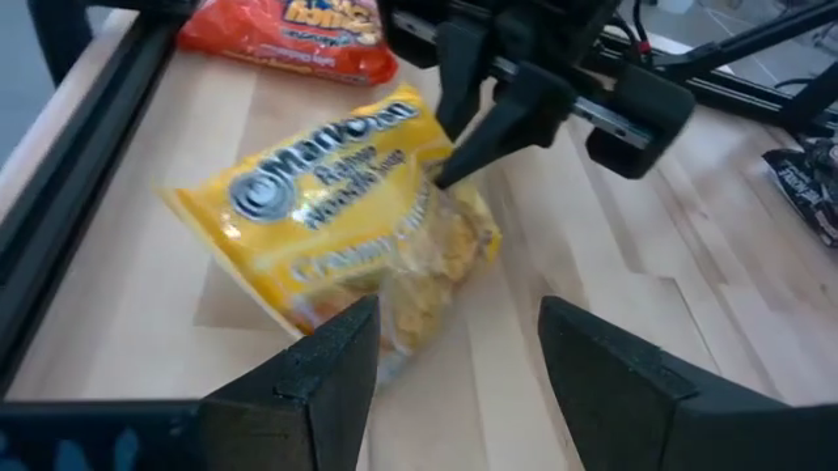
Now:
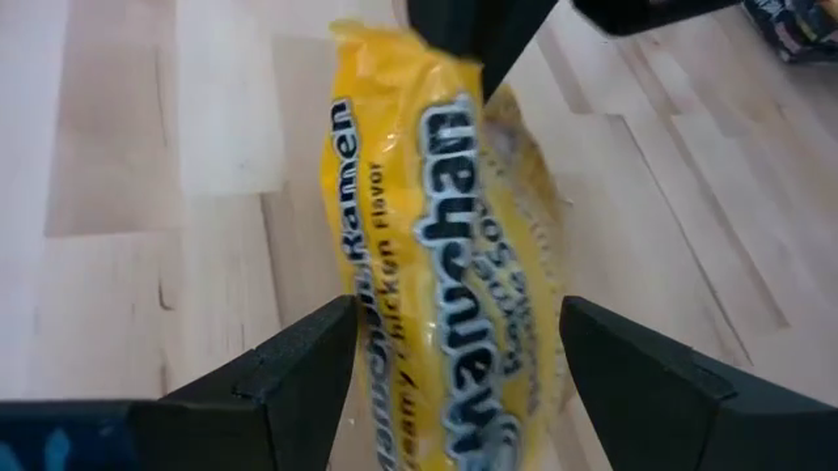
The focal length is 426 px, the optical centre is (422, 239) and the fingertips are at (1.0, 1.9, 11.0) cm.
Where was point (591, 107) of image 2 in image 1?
[645, 268]
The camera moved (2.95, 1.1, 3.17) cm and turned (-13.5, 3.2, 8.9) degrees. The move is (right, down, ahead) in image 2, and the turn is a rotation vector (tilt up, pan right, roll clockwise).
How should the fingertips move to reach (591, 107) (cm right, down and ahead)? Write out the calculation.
Match in image 1: (645, 268)
Lens distortion: small
Without the rotation = (645, 268) rotated by (13.5, -3.2, -8.9) degrees = (614, 135)
Disparity in y = 135 - 107 = 28 px
Pixels from centre = 135 - 239 = -104 px
Depth = (focal length · move down - pixels from centre · move ahead) / disparity = (426 · 1.1 - (-104) · 3.17) / 28 = (468.6 - (-329.68)) / 28 = 798.28 / 28 = 28.5 cm
Right of the camera = (x - centre x) · depth / focal length = (591 - 422) · 28.5 / 426 = 11.3 cm
Down from the camera = (y - centre y) · depth / focal length = (107 - 239) · 28.5 / 426 = -8.8 cm
From the fingertips = (right, down, depth) - fingertips = (11.3, -8.8, 28.5) - (1.0, 1.9, 11.0) = (10.3, -10.7, 17.5) cm
Would closing now pinch that exact spot? no
